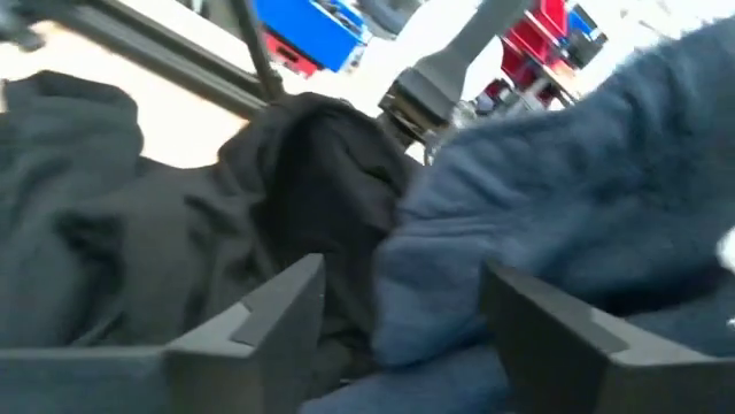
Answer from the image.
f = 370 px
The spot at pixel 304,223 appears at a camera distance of 12 in.
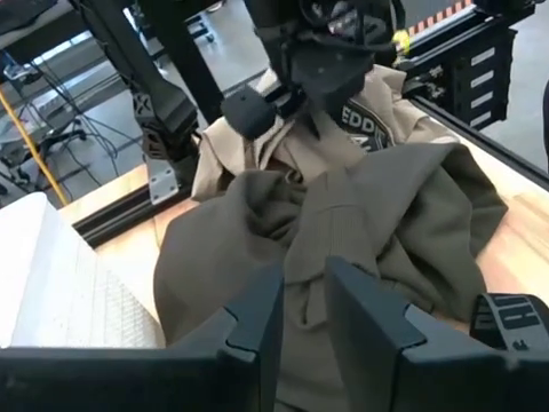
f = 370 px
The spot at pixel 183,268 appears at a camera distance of 14 in.
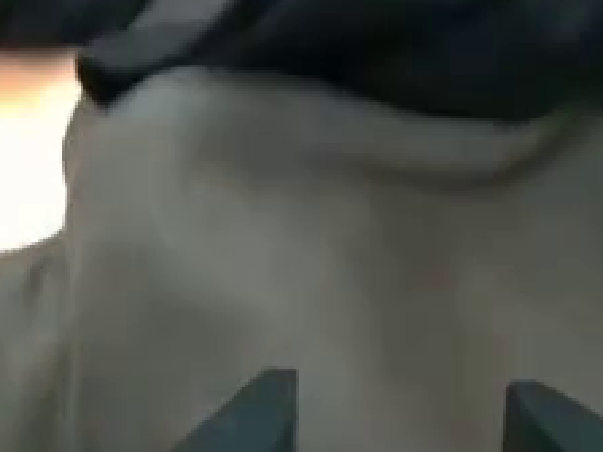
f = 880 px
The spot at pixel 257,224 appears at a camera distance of 6 in.
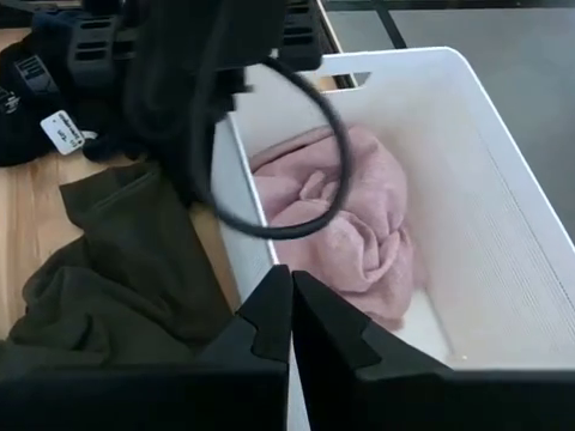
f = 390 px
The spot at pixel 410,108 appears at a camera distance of 21 in.
